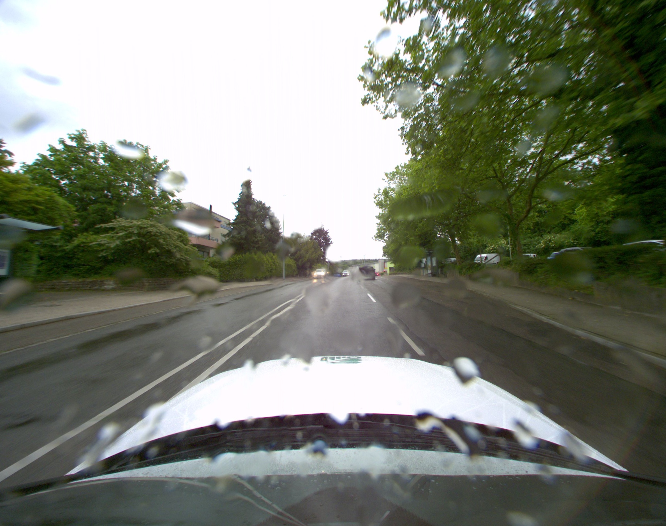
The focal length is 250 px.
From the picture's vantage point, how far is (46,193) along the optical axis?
32.5 ft

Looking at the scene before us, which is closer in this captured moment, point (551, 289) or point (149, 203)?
point (551, 289)

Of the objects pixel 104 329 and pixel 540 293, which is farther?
pixel 540 293

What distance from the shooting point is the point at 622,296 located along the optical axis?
6.66 meters

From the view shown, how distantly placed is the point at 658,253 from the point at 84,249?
2465cm

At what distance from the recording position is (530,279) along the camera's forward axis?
11826mm

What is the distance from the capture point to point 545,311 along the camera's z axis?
692 centimetres

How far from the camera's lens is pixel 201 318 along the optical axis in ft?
23.5

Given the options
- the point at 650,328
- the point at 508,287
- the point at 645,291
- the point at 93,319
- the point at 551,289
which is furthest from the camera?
the point at 508,287

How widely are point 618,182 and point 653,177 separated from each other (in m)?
1.15

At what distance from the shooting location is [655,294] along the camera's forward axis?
582 centimetres

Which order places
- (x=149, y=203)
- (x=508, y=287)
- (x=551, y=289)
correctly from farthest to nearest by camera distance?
(x=149, y=203), (x=508, y=287), (x=551, y=289)

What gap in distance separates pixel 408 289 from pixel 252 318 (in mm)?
10351

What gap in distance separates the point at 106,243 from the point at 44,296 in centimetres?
620

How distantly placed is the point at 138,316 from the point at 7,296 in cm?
587

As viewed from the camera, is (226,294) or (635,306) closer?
(635,306)

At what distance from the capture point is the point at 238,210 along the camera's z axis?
28.4 m

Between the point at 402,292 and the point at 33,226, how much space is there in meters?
15.1

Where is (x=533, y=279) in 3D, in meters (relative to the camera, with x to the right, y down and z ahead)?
(9.16, 0.80, 11.65)

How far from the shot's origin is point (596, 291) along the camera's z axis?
7.56m

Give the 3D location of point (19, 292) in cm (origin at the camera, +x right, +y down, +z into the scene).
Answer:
(-1151, 111, 900)

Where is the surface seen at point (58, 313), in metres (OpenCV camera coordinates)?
(-8.00, 1.49, 7.15)

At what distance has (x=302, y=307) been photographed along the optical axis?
8.62 meters
